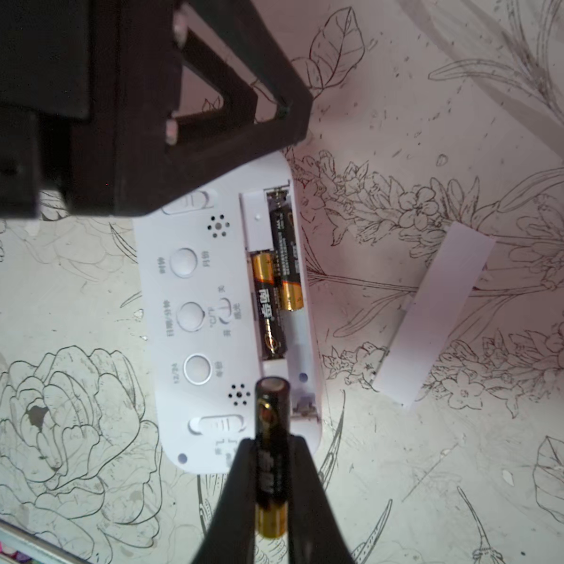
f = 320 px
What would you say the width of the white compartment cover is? ~2.6 cm
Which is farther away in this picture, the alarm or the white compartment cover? The white compartment cover
